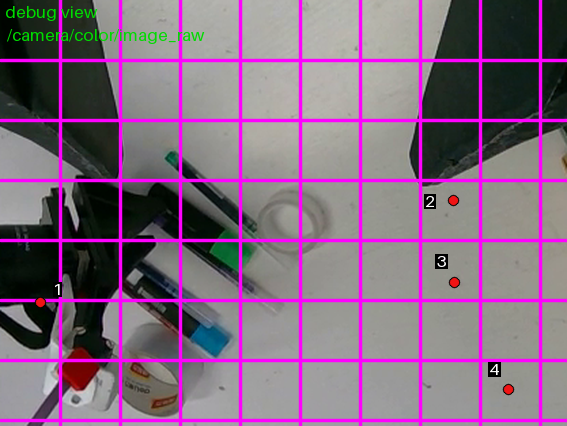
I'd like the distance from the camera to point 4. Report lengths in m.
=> 0.450
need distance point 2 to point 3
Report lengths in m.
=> 0.069
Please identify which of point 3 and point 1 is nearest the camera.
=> point 1
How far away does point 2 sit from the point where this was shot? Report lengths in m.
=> 0.398
